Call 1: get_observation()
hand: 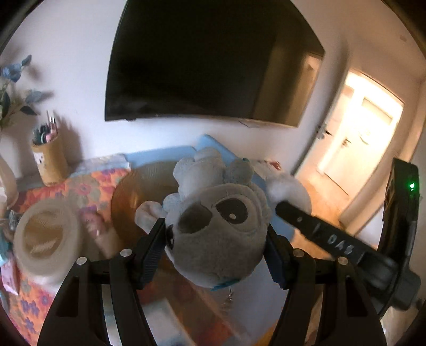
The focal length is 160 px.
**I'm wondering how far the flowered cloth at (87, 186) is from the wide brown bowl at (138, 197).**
0.165 metres

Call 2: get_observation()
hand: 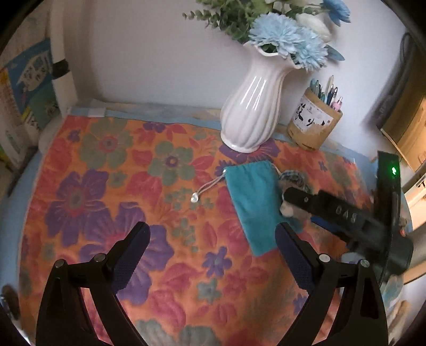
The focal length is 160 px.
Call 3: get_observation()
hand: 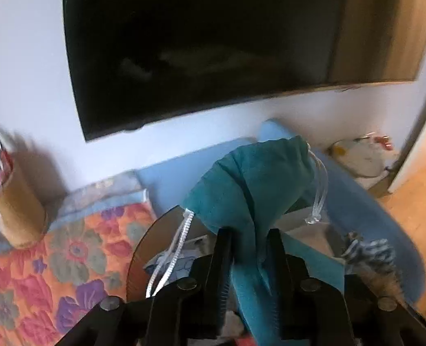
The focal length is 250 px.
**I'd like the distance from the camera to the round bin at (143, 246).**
0.261 metres

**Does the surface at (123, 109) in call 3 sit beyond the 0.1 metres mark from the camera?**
yes

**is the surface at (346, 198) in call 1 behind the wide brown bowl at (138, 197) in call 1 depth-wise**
yes

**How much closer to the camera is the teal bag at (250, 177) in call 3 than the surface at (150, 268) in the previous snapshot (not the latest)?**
0.033 metres

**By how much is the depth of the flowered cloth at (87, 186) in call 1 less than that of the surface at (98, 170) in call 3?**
0.104 metres

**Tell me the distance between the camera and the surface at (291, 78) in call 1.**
0.529 metres

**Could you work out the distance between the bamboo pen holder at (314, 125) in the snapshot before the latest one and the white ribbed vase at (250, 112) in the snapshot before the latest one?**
0.173 metres

